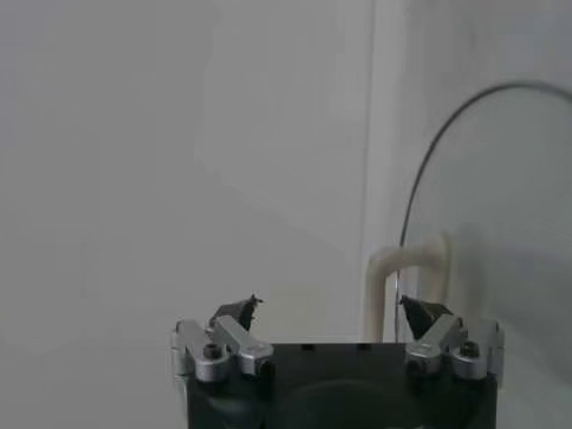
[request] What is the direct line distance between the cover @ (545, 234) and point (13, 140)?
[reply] Roughly 49.3 cm.
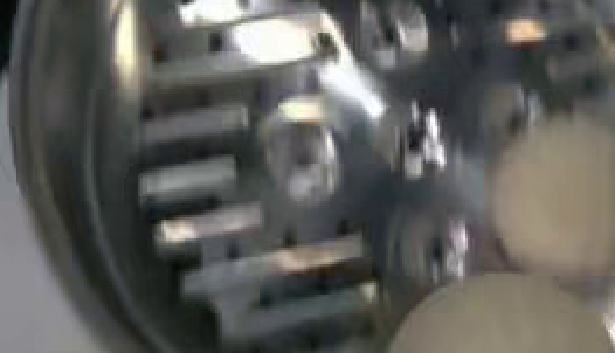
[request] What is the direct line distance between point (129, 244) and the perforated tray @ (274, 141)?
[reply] Roughly 7.4 cm.
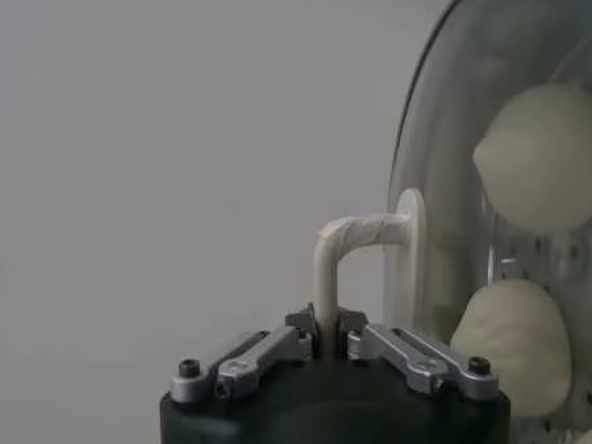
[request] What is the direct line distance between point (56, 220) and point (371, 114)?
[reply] Roughly 45.1 cm.
